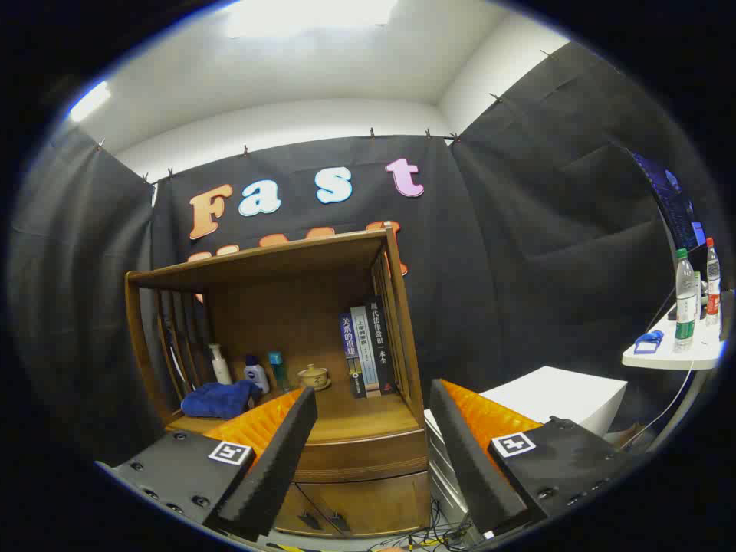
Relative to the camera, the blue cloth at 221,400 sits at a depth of 44.1 cm.
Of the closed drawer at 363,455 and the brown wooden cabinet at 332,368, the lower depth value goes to the closed drawer.
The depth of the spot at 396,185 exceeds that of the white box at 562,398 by 88.9 cm.
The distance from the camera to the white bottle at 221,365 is 60.7 cm.
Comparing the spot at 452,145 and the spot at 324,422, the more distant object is the spot at 452,145.
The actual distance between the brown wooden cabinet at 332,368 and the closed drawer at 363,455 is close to 39.2 cm.
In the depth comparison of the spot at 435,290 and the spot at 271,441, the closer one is the spot at 271,441.
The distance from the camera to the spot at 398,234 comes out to 128.4 cm.
